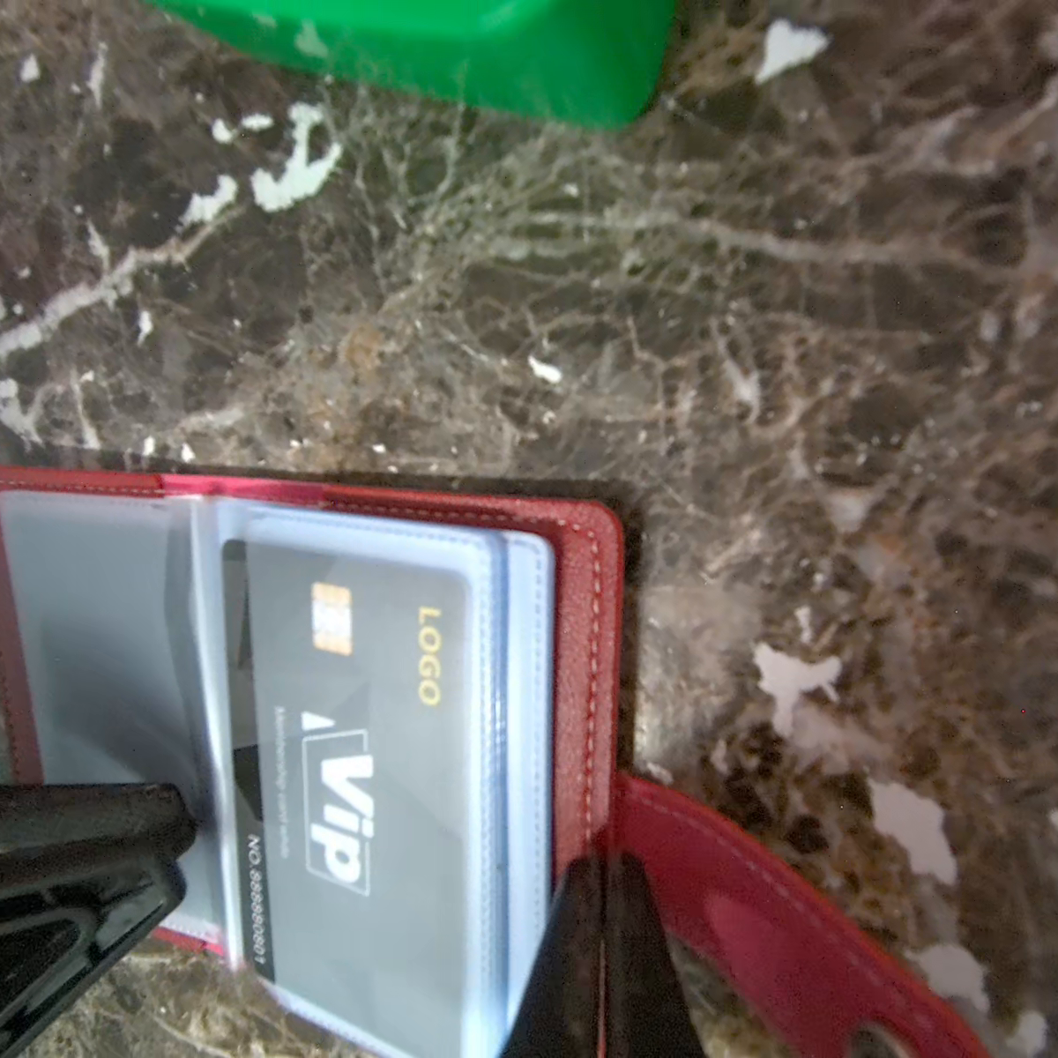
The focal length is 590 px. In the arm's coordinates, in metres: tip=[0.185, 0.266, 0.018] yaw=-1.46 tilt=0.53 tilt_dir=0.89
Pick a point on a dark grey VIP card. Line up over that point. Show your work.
Dark grey VIP card: pixel (348, 633)
Where the gripper would land: (608, 861)
Error right in the image: about -0.041 m
Error up in the image: about 0.037 m
Image right, in the arm's axes = (cos(yaw), sin(yaw)) = (cos(-1.46), sin(-1.46)) = (0.111, -0.994)
Image up, in the arm's axes = (-sin(yaw), cos(yaw)) = (0.994, 0.111)
Move = error right * image right + error up * image up = -0.041 * (0.111, -0.994) + 0.037 * (0.994, 0.111) = (0.032, 0.045) m
Target = tip + move = (0.185, 0.266) + (0.032, 0.045) = (0.217, 0.311) m
Distance to move = sqrt(0.032^2 + 0.045^2) = 0.055 m
Lined up already (within 0.02 m)? 0.055 >= 0.02, so no
